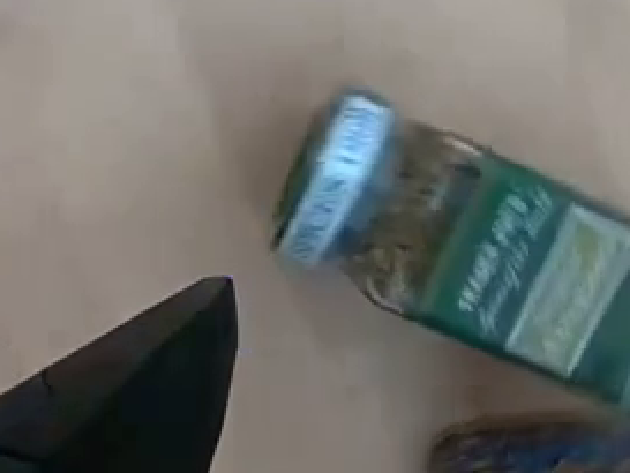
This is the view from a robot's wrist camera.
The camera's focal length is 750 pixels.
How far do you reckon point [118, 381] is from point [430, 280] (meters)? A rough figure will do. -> 0.09 m
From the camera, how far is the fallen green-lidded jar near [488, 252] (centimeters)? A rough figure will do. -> 16 cm
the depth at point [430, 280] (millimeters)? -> 159 mm
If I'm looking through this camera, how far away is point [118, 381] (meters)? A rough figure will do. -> 0.07 m
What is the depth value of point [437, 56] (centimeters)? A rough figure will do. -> 19 cm
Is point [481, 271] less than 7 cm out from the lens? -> No
